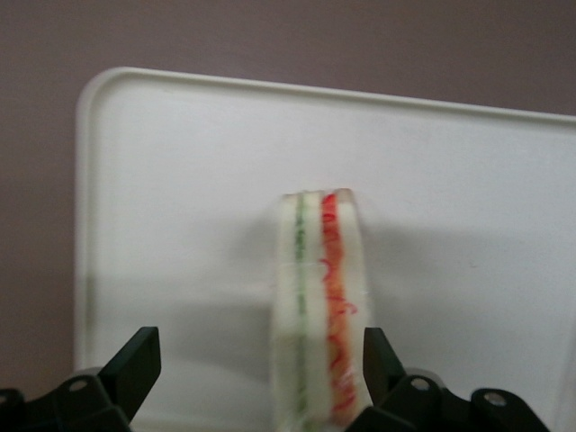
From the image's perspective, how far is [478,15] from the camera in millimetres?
222

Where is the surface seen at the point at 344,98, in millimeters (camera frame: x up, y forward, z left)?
(81, 231, -36)

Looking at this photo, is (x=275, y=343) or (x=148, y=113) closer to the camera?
(x=275, y=343)

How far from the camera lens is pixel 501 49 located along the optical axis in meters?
0.224

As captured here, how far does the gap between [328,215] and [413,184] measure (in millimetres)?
70

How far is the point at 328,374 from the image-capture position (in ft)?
0.575

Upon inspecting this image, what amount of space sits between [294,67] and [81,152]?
0.518 feet

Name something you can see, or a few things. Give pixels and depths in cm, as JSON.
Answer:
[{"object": "sandwich", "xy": [319, 315], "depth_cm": 18.0}, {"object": "cream tray", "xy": [181, 180], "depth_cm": 24.2}]

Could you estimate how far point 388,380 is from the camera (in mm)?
113

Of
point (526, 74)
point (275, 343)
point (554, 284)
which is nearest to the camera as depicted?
point (275, 343)

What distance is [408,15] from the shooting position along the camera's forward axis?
0.223m

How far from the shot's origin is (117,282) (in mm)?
254

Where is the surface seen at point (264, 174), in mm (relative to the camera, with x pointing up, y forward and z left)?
(32, 240, 18)

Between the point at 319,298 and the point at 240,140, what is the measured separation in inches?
4.69

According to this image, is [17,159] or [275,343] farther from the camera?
[17,159]

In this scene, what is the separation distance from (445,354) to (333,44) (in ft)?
0.767

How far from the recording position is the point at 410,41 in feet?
0.738

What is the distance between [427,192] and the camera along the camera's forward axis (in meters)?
0.240
